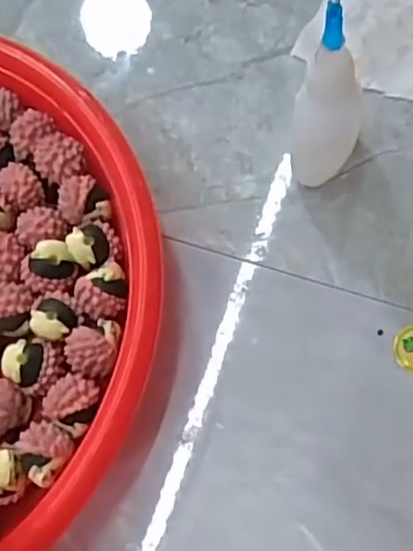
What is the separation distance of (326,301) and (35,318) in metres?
0.107

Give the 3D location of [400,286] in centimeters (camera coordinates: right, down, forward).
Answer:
(7.4, 0.4, 23.5)

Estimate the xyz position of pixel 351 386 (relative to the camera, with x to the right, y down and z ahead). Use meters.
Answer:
(0.053, 0.041, 0.227)

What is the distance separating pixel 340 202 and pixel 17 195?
0.127 metres

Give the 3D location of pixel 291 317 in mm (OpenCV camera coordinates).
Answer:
(33, 16, 237)

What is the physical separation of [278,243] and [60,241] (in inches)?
3.29

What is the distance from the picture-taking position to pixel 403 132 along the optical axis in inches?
9.98

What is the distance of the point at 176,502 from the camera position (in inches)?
8.76

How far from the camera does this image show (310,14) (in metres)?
0.277

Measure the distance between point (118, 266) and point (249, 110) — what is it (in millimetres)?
87

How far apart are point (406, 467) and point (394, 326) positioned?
50 millimetres

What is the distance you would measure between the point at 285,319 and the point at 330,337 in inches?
0.71

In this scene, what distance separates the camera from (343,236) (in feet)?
0.800

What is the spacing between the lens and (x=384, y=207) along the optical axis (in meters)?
0.244

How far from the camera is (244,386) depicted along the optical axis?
0.232m

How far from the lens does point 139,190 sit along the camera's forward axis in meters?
0.232

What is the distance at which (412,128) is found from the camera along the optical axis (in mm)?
254

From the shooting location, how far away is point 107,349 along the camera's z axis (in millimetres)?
224
